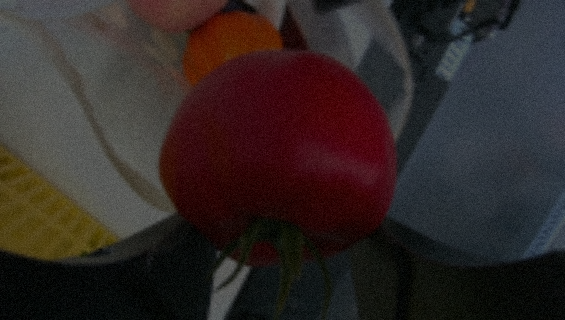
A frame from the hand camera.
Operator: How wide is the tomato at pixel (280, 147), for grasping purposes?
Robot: In reality, the tomato at pixel (280, 147) is 0.053 metres wide.
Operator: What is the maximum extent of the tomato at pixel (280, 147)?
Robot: The physical length of the tomato at pixel (280, 147) comes to roughly 0.075 metres.
